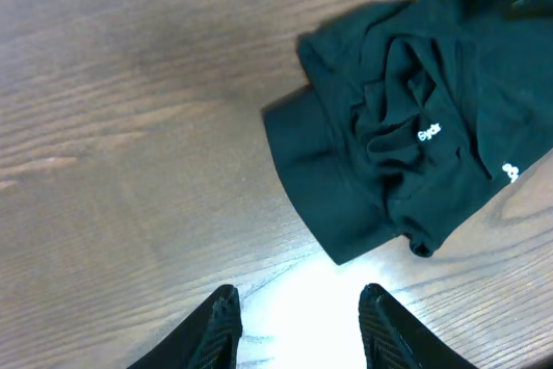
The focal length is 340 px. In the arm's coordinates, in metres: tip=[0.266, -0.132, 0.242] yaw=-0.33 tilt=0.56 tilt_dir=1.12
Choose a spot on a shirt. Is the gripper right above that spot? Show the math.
Shirt: at (435, 130)
Spot straight below the gripper: (280, 239)
Error right in the image ≈ 0.146 m
Error up in the image ≈ 0.107 m
Image right, in the arm's axes = (cos(yaw), sin(yaw)) = (cos(-0.33), sin(-0.33)) = (0.946, -0.324)
Image up, in the arm's axes = (-sin(yaw), cos(yaw)) = (0.324, 0.946)
Move = error right × image right + error up × image up = 0.146 × (0.946, -0.324) + 0.107 × (0.324, 0.946) = (0.173, 0.054) m
Goal = tip + move = (0.266, -0.132) + (0.173, 0.054) = (0.439, -0.078) m
Length of the move = √(0.173² + 0.054²) = 0.181 m
Lined up (within 0.02 m)? 0.181 ≥ 0.02, so no
